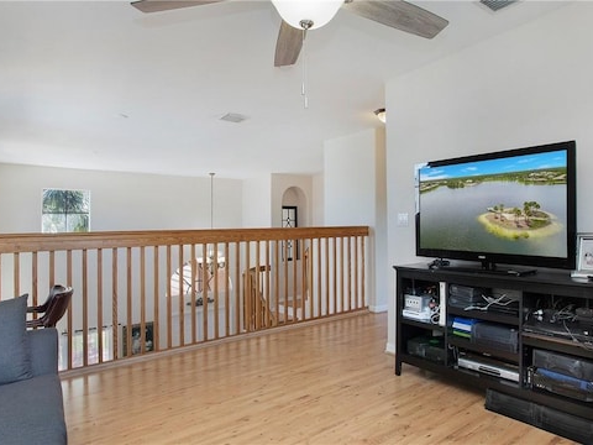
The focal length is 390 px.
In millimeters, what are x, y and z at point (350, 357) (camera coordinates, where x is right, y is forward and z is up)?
(462, 3369, -1162)

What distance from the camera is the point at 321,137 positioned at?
579 cm

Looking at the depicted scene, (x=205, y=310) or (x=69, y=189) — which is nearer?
(x=205, y=310)

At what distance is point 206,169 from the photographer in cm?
878

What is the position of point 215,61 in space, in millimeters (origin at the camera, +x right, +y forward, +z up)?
(-640, 3114, 1276)

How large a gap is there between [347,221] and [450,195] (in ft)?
9.68

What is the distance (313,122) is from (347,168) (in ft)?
3.37

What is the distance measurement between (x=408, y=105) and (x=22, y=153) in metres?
6.64

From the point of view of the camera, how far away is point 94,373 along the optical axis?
305 centimetres

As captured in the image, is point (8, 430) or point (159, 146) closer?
point (8, 430)

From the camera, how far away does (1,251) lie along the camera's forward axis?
111 inches

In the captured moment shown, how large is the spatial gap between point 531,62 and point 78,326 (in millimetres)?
9229

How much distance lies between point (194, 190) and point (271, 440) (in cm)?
848

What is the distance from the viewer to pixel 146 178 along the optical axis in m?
9.29

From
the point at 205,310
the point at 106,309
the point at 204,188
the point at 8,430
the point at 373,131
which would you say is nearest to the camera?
the point at 8,430

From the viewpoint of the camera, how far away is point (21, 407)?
1.46 metres

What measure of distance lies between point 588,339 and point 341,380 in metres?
1.56

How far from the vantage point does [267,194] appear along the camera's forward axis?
31.0ft

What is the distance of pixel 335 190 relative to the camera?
19.3 ft

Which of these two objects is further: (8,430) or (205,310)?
(205,310)

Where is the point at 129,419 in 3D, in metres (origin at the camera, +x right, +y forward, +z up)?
(-0.99, 2.33, -1.16)

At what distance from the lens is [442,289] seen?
2.70 metres

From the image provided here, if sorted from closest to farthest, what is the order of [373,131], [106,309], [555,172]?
[555,172]
[373,131]
[106,309]
